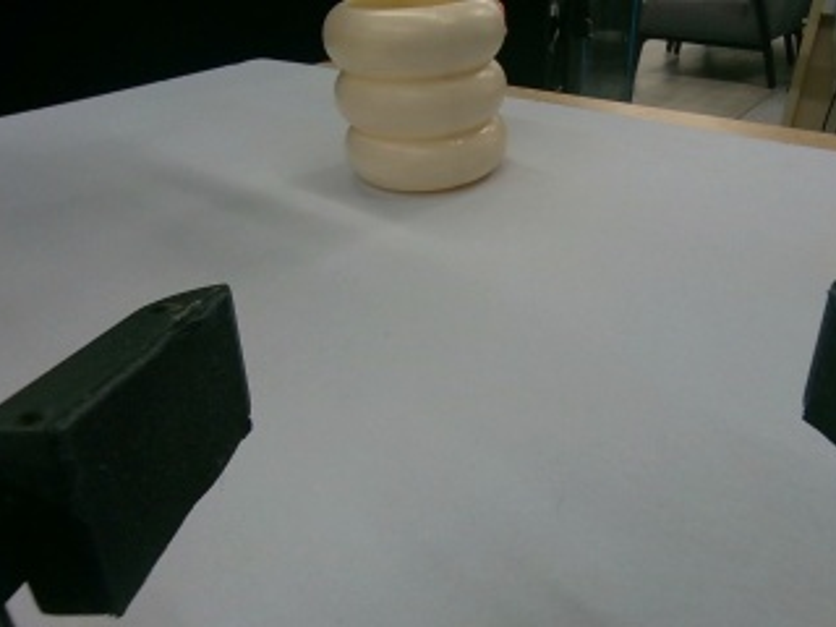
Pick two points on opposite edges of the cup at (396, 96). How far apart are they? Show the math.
Actual span ≈ 9.6 cm
Edges: (335, 96), (502, 96)
Span in the image = 502 - 335 = 167 px
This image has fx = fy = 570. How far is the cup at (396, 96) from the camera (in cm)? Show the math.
Distance = focal length * actual span / span in the image = 570 * 9.6 / 167 = 32.8 cm
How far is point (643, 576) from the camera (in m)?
0.144
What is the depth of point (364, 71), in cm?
30.3
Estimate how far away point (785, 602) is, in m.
0.136
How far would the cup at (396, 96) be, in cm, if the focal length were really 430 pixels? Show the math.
Distance = focal length * actual span / span in the image = 430 * 9.6 / 167 = 24.7 cm
